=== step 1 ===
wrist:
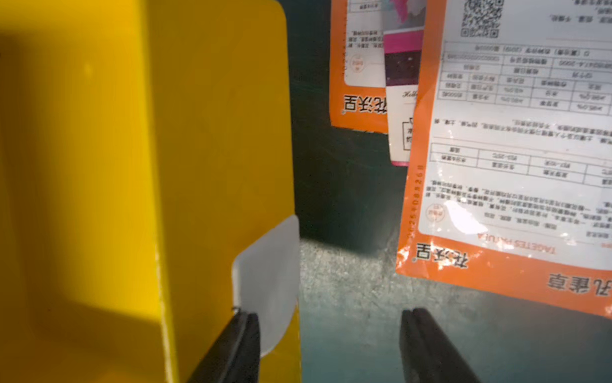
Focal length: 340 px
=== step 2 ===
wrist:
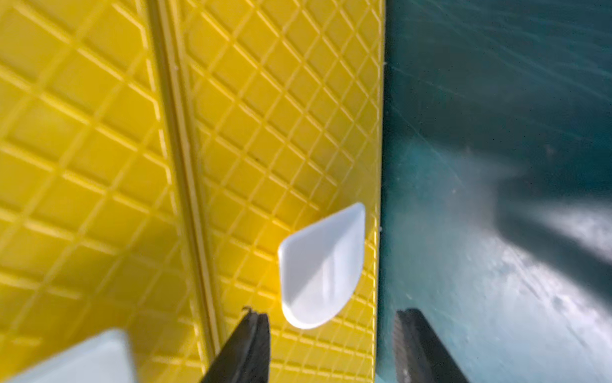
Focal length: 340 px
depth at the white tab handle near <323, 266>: 4.2 inches
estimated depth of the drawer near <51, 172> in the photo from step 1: 7.8 inches
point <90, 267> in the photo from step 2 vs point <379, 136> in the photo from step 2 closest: point <90, 267> in the photo from step 2
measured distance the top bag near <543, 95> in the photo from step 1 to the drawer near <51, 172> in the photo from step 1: 10.4 inches
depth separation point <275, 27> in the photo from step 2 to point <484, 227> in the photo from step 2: 1.0 inches
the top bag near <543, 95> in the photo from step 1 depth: 5.9 inches
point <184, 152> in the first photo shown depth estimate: 3.6 inches
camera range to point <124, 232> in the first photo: 7.5 inches
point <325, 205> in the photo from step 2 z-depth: 4.3 inches
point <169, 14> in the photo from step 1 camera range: 3.3 inches
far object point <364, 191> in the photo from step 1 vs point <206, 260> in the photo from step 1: point <364, 191> in the photo from step 1
